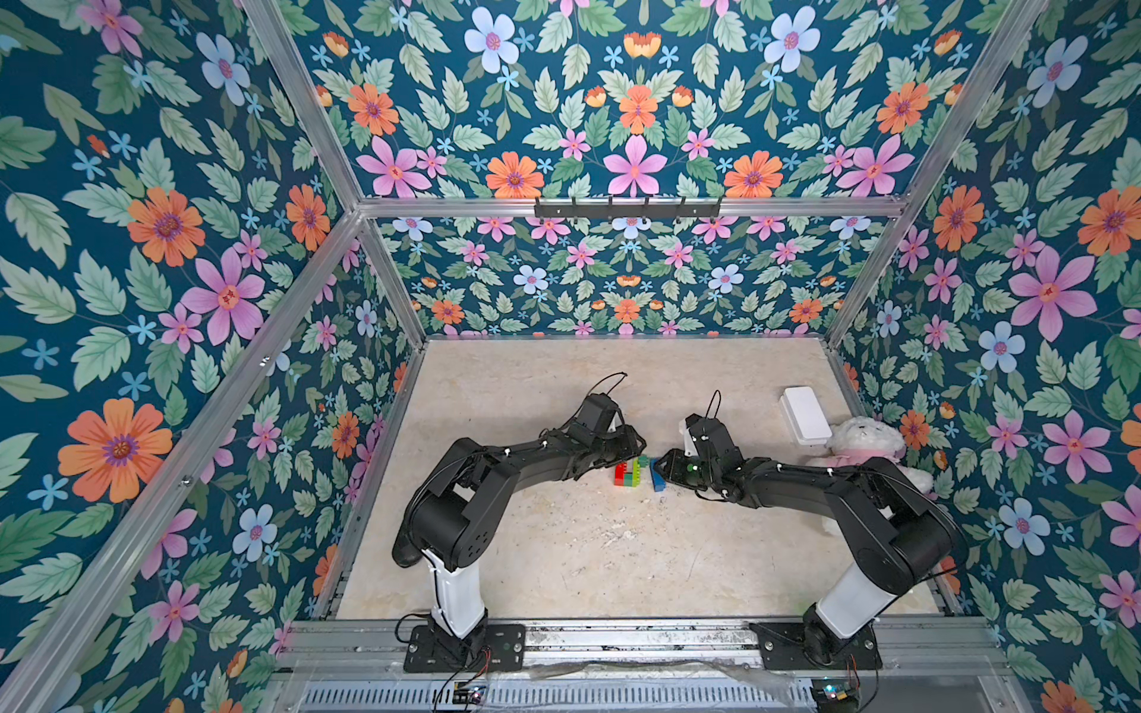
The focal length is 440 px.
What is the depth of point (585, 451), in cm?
72.8
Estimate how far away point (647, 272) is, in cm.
110.1
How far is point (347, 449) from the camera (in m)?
0.956
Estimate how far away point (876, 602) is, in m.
0.542
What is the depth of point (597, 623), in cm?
78.3
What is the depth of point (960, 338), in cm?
83.5
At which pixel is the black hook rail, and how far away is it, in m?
(541, 211), 0.929 m
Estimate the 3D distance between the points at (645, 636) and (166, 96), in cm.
106.0
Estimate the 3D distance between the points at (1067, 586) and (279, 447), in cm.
128.1
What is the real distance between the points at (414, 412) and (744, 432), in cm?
80.6
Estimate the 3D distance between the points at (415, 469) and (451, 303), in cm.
45.3
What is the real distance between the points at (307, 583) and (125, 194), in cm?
68.8
